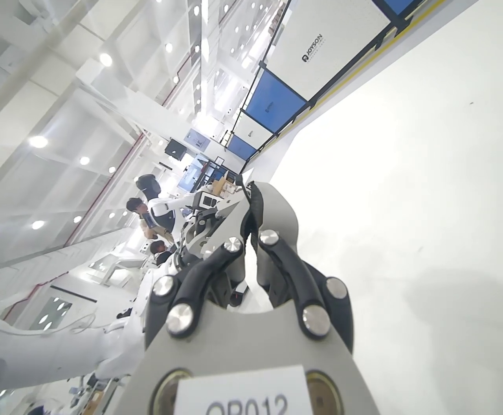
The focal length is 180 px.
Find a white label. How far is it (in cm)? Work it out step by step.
Position in the image: (278, 391)
Edges: (177, 390), (307, 390)
Size in pixels = 307 - 177 = 130 px
Physical size ≈ 3.3 cm
Depth = focal length × physical size / size in pixels = 180 × 3.3 / 130 = 4.6 cm
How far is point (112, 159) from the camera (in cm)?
515.4
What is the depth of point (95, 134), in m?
4.343
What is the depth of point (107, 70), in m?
3.612
